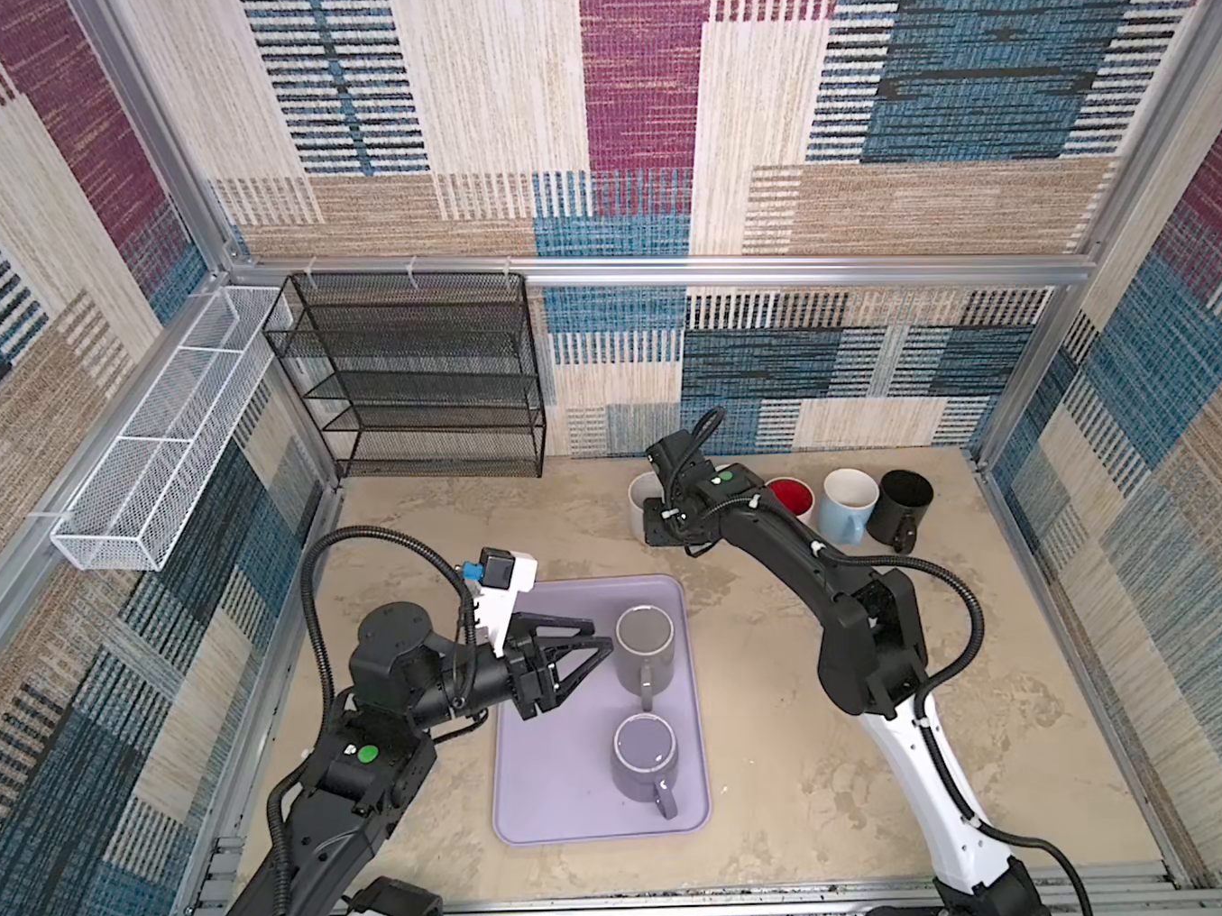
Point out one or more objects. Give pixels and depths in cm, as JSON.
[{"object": "black ceramic mug", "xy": [904, 495], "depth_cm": 104.5}, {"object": "grey ceramic mug", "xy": [644, 632], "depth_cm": 88.1}, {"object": "purple ceramic mug", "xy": [644, 770], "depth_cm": 79.5}, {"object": "white wire mesh basket", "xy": [131, 517], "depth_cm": 71.1}, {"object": "black wire mesh shelf", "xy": [402, 374], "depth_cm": 112.1}]
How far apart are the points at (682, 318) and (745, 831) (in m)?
0.731
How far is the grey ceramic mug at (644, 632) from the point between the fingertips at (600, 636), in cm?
21.4
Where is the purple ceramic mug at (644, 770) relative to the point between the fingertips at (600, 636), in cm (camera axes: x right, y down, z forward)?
4.5, 17.5, 12.0
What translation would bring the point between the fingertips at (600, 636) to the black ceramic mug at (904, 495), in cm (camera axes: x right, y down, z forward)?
44.6, -15.6, 37.1
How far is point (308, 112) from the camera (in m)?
0.811
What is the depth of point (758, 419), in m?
1.221
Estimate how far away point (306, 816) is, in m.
0.506
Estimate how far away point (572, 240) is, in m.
0.951
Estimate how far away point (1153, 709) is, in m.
0.888
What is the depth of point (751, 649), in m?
0.996
